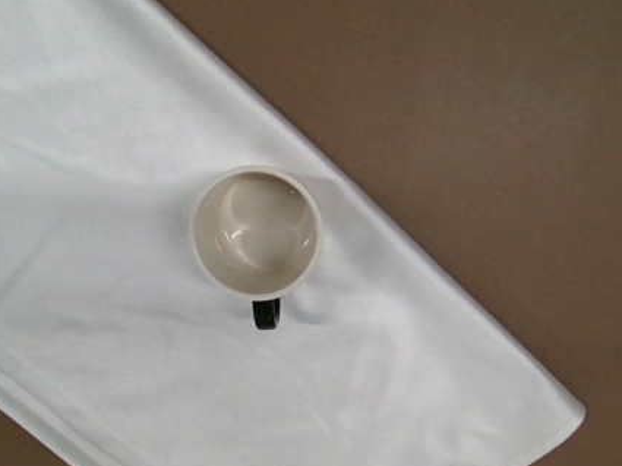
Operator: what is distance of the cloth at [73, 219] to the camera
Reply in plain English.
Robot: Its depth is about 48.0 centimeters.
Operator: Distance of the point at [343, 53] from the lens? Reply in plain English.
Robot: Depth: 44.8 centimeters.
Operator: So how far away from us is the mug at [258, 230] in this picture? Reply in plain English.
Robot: About 47.1 centimeters.
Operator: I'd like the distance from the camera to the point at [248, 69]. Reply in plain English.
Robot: 45.3 centimeters.
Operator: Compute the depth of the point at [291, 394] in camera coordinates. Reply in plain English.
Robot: Close to 48.7 centimeters.
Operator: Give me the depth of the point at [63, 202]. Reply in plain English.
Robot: The camera is 47.9 centimeters from the point at [63, 202].
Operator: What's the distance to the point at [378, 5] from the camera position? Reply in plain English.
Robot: Somewhere near 44.1 centimeters.
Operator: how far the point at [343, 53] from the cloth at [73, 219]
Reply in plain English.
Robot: 25.9 centimeters or so.
